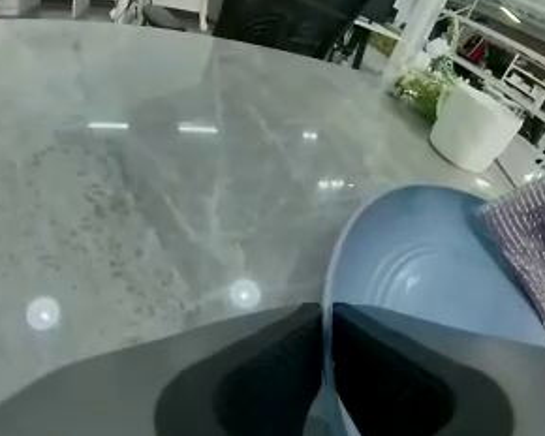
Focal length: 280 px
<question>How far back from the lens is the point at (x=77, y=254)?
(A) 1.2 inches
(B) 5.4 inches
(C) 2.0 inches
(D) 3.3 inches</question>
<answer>B</answer>
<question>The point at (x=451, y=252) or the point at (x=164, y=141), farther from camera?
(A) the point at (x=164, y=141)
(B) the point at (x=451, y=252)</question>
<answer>A</answer>
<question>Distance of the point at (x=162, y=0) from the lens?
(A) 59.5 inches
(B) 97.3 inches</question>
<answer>B</answer>
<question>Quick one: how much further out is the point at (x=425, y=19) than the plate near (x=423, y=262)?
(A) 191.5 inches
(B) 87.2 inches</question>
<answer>B</answer>
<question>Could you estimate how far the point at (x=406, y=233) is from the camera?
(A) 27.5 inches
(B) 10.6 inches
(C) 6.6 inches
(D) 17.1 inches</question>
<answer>C</answer>
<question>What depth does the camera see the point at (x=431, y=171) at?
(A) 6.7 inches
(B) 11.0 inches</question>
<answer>B</answer>
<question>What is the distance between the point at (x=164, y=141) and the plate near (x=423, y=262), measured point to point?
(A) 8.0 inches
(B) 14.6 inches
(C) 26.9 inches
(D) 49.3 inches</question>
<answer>A</answer>
